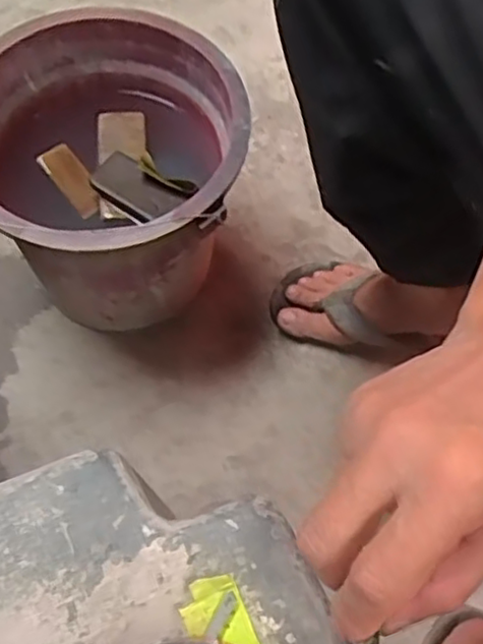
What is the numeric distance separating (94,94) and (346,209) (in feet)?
1.186

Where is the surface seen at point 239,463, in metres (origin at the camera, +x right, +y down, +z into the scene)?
(-0.002, 0.153, 0.704)

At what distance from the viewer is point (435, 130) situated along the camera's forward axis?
1.358ft

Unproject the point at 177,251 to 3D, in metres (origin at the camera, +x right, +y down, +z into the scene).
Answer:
(-0.063, -0.065, 0.659)

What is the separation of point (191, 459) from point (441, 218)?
35.6 cm

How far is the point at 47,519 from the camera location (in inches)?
11.19

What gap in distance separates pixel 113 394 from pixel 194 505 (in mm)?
157

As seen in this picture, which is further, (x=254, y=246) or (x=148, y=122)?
(x=254, y=246)

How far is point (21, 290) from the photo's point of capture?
2.580 ft

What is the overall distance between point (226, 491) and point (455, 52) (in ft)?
1.531

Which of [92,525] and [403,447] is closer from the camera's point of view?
[403,447]

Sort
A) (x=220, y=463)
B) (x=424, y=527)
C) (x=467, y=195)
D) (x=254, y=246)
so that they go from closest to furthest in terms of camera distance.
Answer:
(x=424, y=527) → (x=467, y=195) → (x=220, y=463) → (x=254, y=246)

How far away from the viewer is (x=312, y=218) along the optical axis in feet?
2.825

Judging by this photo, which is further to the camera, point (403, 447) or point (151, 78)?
point (151, 78)

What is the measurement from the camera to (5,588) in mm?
275

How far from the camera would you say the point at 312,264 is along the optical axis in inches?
31.92

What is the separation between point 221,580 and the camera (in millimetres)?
272

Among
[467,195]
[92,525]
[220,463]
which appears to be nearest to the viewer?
[92,525]

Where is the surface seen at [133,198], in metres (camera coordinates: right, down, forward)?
(-0.106, -0.117, 0.672)

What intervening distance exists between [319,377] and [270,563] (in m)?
0.476

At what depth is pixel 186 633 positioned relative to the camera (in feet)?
0.879

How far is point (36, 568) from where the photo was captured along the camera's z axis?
0.277 metres

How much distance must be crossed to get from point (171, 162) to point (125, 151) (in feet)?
0.160
